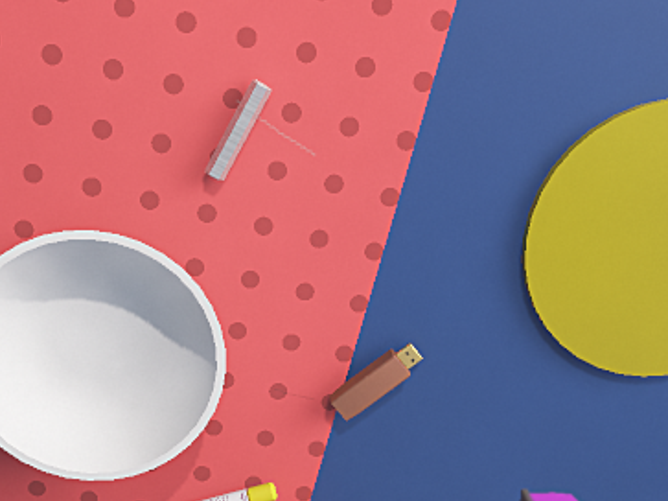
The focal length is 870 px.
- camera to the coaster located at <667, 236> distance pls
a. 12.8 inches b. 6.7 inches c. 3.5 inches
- a
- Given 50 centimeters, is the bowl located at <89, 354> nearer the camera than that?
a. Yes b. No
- a
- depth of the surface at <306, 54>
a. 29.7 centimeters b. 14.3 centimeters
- a
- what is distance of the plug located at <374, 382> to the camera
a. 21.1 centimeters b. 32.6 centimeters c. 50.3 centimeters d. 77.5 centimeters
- b
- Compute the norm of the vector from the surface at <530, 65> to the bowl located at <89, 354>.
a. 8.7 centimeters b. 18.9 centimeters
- b
